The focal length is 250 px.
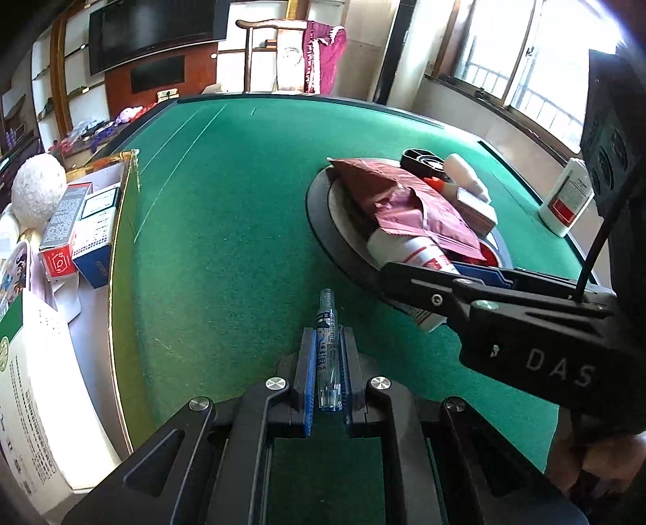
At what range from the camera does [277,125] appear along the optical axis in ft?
1.039

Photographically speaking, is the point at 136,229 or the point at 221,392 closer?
the point at 221,392

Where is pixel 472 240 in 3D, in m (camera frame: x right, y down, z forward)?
(0.103, -0.023, 0.149)

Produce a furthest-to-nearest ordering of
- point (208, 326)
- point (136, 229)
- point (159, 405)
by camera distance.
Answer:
point (136, 229) → point (208, 326) → point (159, 405)

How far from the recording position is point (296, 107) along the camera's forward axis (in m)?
0.388

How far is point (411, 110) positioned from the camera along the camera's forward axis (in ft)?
5.037

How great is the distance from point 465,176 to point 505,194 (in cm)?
22.6

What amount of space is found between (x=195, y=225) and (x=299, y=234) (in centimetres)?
8.5

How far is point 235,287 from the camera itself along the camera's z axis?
15.0 cm

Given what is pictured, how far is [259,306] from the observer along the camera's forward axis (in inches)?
5.74

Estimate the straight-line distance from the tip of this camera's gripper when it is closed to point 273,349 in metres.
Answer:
0.029

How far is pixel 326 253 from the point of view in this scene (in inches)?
7.09

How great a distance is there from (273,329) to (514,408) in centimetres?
18.6

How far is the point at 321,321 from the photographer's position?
12.7 cm

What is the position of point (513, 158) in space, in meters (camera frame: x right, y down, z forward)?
(1.032, -0.631, 0.944)

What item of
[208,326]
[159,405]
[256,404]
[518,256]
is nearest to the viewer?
[256,404]

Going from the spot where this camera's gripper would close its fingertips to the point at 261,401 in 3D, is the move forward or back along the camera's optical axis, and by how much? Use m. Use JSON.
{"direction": "back", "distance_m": 0.061}

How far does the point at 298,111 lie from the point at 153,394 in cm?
45.0

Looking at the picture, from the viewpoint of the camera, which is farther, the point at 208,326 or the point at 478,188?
the point at 478,188

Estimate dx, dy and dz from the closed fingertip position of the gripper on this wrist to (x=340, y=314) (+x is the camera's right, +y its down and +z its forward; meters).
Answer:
(0.010, -0.010, 0.021)

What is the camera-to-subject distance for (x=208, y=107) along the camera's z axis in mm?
356

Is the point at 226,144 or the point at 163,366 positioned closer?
the point at 163,366

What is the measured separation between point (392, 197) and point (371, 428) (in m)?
0.143

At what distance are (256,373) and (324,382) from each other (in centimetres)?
4.2

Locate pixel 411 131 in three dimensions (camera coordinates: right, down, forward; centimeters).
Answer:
(17.2, -28.2, 41.1)

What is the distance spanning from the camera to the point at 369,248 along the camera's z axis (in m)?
0.158

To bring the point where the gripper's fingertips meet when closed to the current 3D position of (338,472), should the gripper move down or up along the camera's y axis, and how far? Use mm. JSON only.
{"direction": "down", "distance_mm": 65}
